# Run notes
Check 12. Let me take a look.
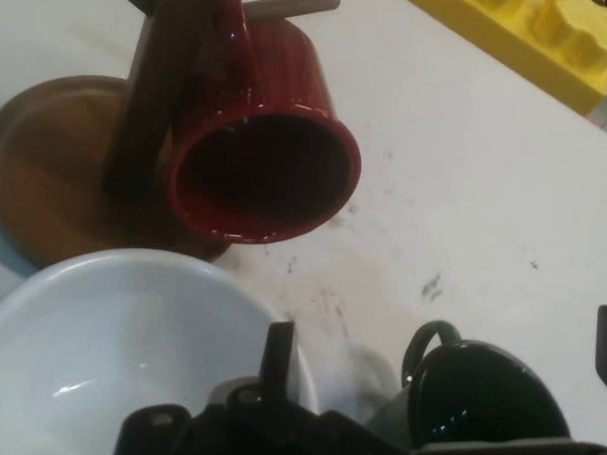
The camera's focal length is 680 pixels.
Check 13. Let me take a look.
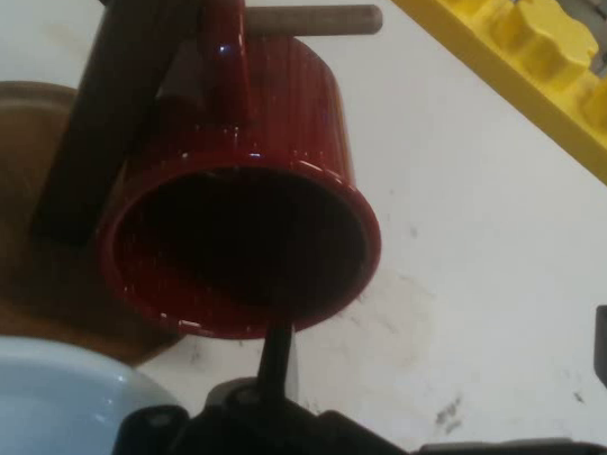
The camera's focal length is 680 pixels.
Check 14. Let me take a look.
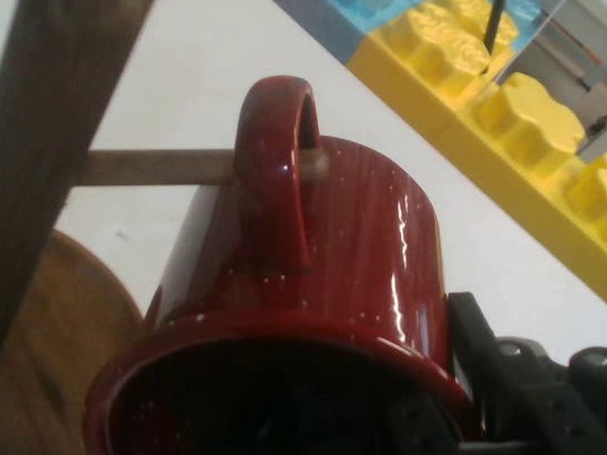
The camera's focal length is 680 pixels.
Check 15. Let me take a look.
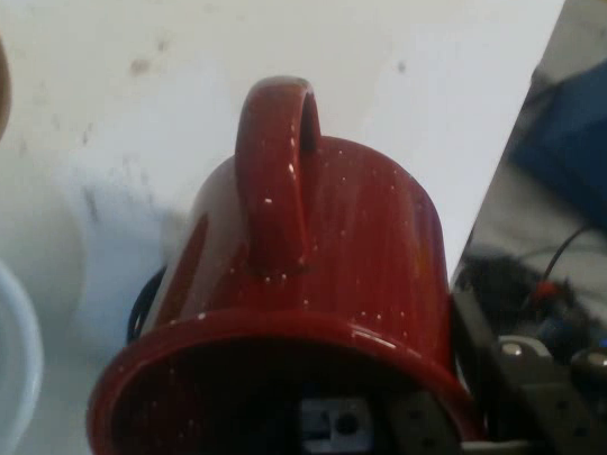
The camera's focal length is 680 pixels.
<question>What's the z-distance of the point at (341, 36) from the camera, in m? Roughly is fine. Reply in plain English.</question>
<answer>0.45m, roughly.</answer>
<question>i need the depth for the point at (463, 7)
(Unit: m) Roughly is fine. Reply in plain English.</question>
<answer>It's about 0.47m away.</answer>
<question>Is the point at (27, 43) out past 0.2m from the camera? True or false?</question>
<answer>True</answer>
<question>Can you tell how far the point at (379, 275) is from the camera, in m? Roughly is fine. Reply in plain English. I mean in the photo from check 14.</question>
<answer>Depth: 0.15m.</answer>
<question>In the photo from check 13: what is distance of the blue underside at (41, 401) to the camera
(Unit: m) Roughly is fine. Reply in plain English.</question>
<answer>Estimated at 0.22m.</answer>
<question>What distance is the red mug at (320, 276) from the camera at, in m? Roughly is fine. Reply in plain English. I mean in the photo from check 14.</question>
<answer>Maybe 0.14m.</answer>
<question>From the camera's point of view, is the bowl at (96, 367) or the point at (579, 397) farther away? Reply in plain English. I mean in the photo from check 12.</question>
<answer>I think the point at (579, 397).</answer>
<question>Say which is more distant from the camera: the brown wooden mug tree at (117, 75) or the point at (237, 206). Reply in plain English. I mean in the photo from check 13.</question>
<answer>The point at (237, 206), by depth.</answer>
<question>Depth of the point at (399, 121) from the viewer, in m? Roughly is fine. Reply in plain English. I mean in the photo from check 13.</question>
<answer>Estimated at 0.49m.</answer>
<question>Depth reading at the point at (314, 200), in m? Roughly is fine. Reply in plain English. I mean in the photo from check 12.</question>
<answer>Maybe 0.37m.</answer>
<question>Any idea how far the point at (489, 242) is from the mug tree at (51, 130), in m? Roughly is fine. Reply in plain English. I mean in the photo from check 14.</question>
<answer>Around 0.41m.</answer>
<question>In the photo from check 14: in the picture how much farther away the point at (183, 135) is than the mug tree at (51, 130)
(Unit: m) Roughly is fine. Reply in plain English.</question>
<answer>About 0.26m further away.</answer>
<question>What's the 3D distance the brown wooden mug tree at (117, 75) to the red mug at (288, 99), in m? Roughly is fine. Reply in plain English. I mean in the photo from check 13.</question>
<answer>It comes to 0.06m.</answer>
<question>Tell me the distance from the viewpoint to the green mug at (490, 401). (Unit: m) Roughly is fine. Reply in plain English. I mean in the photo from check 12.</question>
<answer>The camera is 0.35m from the green mug at (490, 401).</answer>
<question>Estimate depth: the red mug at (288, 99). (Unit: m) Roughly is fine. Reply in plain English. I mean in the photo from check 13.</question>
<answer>0.23m, roughly.</answer>
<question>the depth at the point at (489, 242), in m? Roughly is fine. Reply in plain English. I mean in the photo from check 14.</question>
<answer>Estimated at 0.52m.</answer>
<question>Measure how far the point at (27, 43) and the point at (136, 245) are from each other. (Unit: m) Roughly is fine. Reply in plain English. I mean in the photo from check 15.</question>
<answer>The distance is about 0.14m.</answer>
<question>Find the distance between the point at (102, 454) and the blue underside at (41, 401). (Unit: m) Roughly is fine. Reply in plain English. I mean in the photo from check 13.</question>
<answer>Best guess: 0.03m.</answer>
